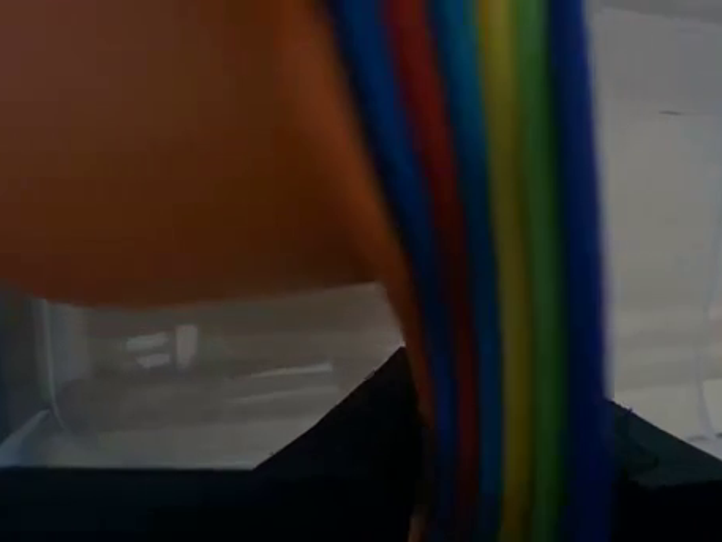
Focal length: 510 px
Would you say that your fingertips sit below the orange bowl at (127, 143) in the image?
Yes.
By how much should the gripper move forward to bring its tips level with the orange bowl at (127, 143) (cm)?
About 1.2 cm along the axis.
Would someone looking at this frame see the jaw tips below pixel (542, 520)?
No.
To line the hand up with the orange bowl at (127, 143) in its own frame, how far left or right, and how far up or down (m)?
You'd move 0.073 m to the left and 0.048 m up.
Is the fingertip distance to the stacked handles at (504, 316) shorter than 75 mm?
Yes.
